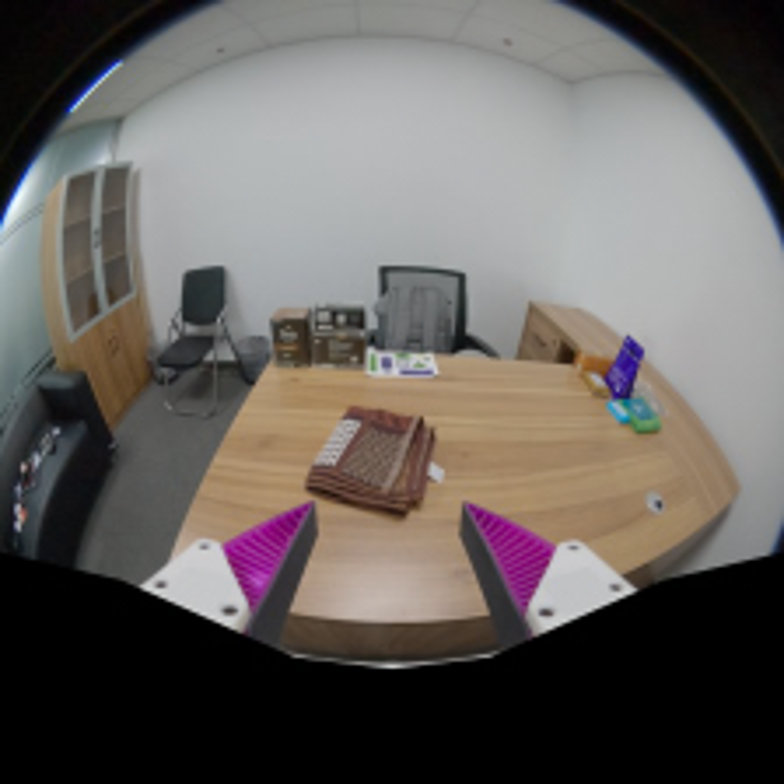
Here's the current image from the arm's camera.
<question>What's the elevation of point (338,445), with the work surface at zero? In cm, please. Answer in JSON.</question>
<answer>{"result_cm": 4.0}</answer>
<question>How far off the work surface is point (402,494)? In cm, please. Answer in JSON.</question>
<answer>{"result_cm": 3.2}</answer>
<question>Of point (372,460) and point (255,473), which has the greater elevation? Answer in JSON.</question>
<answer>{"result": "point (372,460)"}</answer>
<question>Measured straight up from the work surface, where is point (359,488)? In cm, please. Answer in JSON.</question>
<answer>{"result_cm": 2.8}</answer>
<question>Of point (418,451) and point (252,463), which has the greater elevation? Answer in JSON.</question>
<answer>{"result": "point (418,451)"}</answer>
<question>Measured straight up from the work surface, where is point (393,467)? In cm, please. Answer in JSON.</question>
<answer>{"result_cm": 3.8}</answer>
